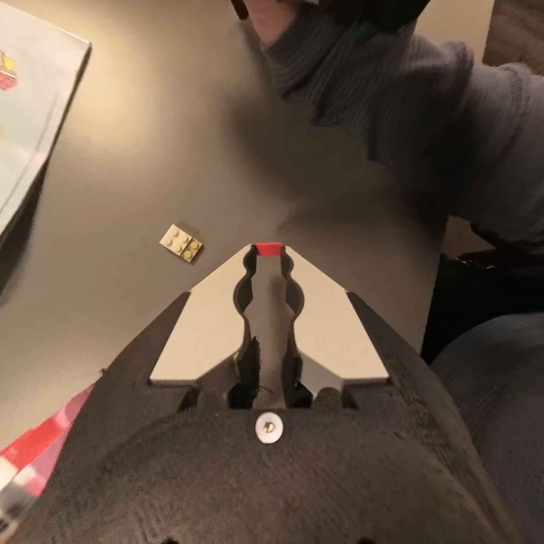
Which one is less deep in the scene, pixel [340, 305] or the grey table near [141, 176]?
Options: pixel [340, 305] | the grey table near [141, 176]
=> pixel [340, 305]
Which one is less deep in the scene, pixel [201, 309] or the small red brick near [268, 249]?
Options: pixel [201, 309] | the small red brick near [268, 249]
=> pixel [201, 309]
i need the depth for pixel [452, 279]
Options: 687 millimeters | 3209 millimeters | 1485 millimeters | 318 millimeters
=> 318 millimeters
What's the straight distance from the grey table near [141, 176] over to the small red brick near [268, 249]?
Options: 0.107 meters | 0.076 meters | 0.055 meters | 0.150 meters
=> 0.107 meters
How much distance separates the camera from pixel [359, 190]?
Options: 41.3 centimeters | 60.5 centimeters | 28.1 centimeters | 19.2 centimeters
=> 19.2 centimeters
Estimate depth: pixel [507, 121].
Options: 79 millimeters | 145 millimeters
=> 145 millimeters
